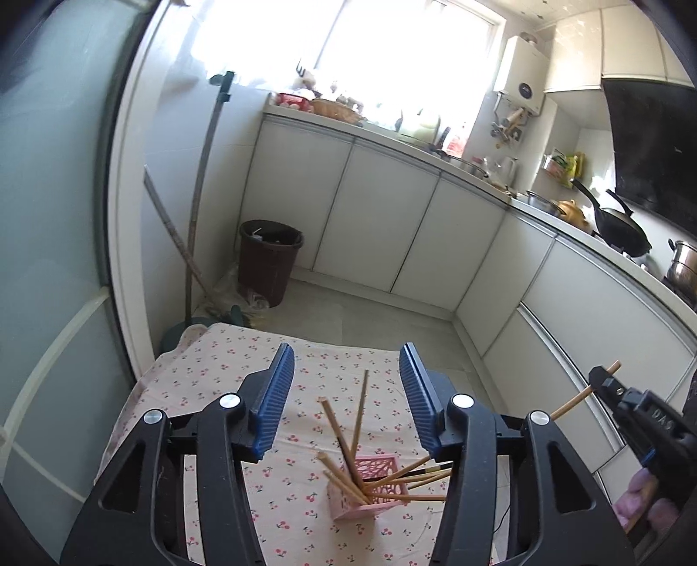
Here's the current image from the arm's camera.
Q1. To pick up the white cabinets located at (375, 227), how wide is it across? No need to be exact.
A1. 40 cm

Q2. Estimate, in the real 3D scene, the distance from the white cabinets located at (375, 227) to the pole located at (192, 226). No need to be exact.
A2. 81 cm

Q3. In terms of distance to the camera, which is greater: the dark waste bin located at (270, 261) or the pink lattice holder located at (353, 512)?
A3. the dark waste bin

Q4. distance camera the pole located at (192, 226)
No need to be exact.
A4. 55 cm

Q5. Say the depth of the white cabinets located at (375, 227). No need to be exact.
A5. 118 cm

